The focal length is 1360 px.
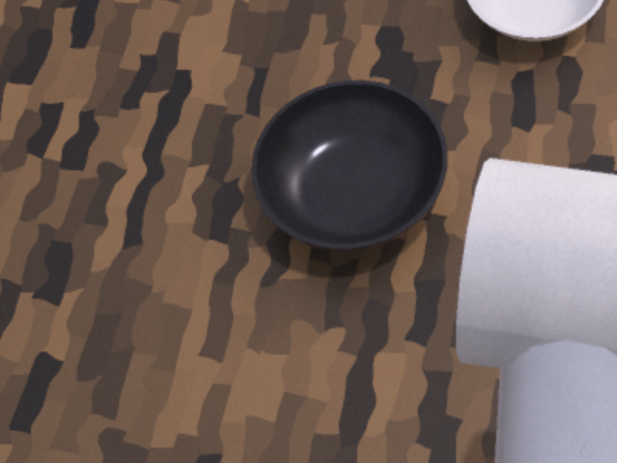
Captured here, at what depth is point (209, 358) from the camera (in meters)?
0.802

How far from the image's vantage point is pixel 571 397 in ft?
1.050

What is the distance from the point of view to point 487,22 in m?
0.856

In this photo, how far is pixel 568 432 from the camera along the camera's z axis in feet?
1.048

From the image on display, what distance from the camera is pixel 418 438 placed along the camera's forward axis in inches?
29.88

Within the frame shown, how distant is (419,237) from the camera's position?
820 mm

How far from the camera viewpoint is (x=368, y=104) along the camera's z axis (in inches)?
33.43

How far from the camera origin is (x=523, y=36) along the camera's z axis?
2.777 feet

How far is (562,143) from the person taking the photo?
2.747 ft
